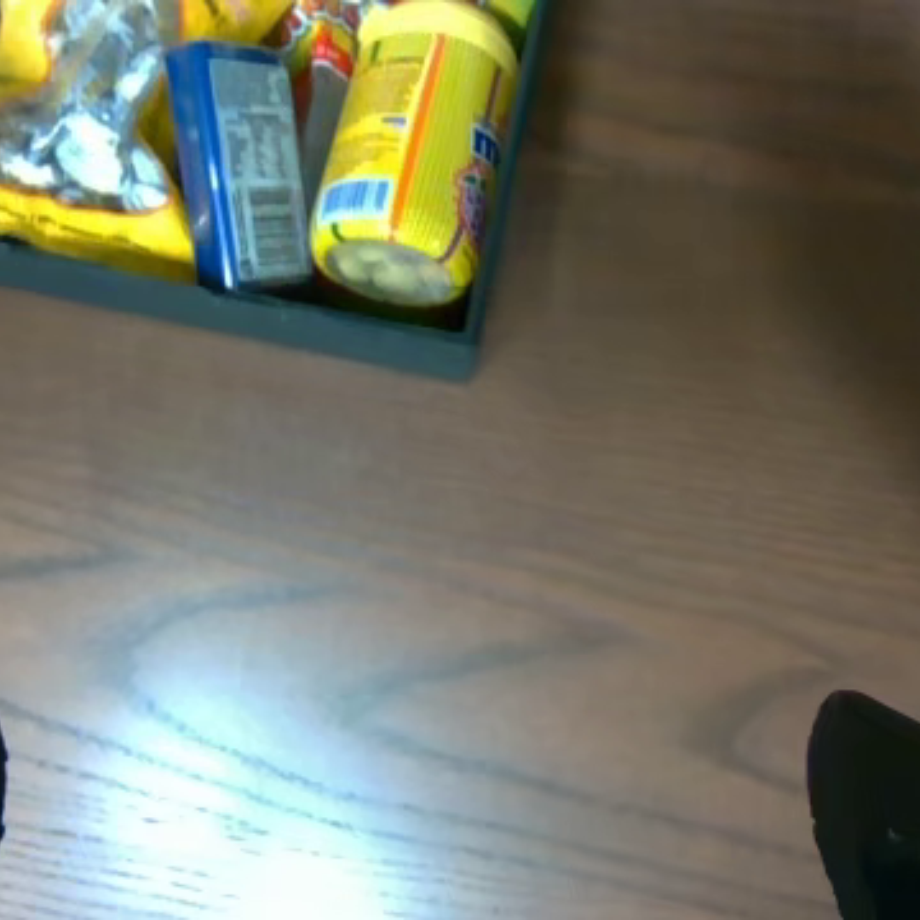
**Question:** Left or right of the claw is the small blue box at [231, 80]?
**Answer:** Left

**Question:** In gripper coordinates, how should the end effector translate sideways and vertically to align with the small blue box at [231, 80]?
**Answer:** 5.3 cm to the left, 7.1 cm up

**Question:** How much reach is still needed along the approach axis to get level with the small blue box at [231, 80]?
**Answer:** 21.0 cm

